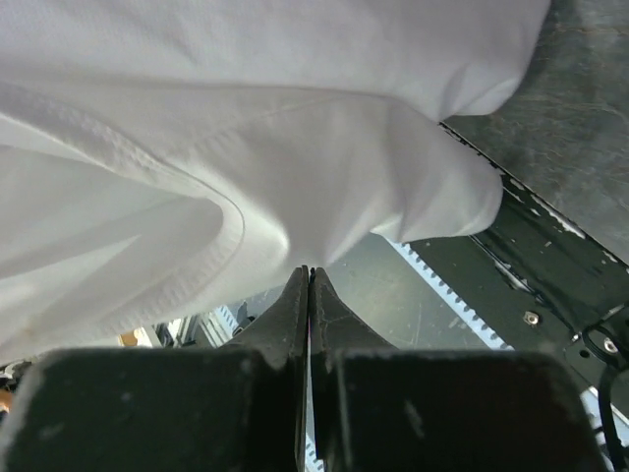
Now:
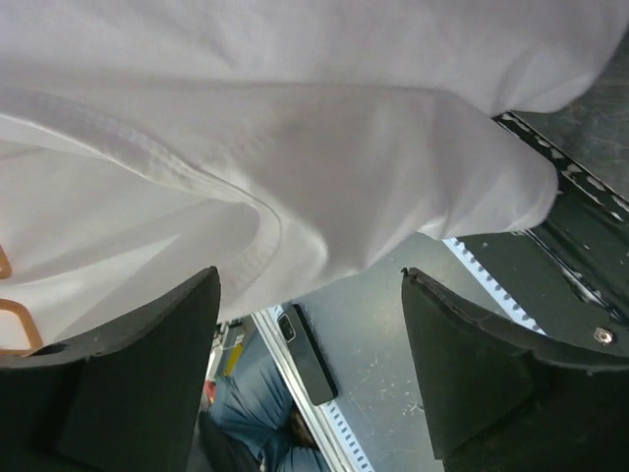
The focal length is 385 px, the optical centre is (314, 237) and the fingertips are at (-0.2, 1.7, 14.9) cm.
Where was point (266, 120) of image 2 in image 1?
[230, 118]
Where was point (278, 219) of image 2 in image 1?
[241, 214]
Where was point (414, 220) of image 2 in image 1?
[371, 217]
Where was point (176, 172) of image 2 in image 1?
[140, 164]
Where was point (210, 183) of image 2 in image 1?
[174, 176]
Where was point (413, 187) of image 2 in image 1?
[369, 186]
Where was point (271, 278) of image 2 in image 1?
[234, 272]
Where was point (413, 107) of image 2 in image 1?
[367, 111]
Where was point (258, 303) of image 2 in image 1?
[221, 296]
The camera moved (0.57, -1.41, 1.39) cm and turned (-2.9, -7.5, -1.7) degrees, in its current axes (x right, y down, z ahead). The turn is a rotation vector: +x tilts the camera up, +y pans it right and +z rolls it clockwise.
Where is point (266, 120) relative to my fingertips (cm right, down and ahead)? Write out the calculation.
Match in image 1: (230, 118)
Lens distortion: small
With the camera's turn undone = (230, 118) rotated by (2.9, 7.5, 1.7) degrees = (284, 97)
Shift in y = 97 - 120 = -23 px
Pixels from centre = 97 - 237 = -140 px
Depth = (focal length * move down - pixels from centre * move ahead) / shift = (385 * (-1.41) - (-140) * 1.39) / (-23) = (-542.85 - (-194.6)) / (-23) = -348.25 / (-23) = 15.1 cm
Right of the camera = (x - centre x) * depth / focal length = (266 - 314) * 15.1 / 385 = -1.9 cm
Down from the camera = (y - centre y) * depth / focal length = (120 - 237) * 15.1 / 385 = -4.6 cm
Offset = (right, down, depth) - fingertips = (-1.9, -4.6, 15.1) - (-0.2, 1.7, 14.9) = (-1.7, -6.3, 0.2) cm
Between the fingers? no
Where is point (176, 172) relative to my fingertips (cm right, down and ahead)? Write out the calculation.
Match in image 1: (140, 164)
Lens distortion: small
With the camera's turn undone = (140, 164) rotated by (2.9, 7.5, 1.7) degrees = (198, 143)
Shift in y = 143 - 172 = -29 px
Pixels from centre = 143 - 237 = -94 px
Depth = (focal length * move down - pixels from centre * move ahead) / shift = (385 * (-1.41) - (-94) * 1.39) / (-29) = (-542.85 - (-130.66)) / (-29) = -412.19 / (-29) = 14.2 cm
Right of the camera = (x - centre x) * depth / focal length = (176 - 314) * 14.2 / 385 = -5.1 cm
Down from the camera = (y - centre y) * depth / focal length = (172 - 237) * 14.2 / 385 = -2.4 cm
Offset = (right, down, depth) - fingertips = (-5.1, -2.4, 14.2) - (-0.2, 1.7, 14.9) = (-4.9, -4.1, -0.7) cm
Between the fingers? no
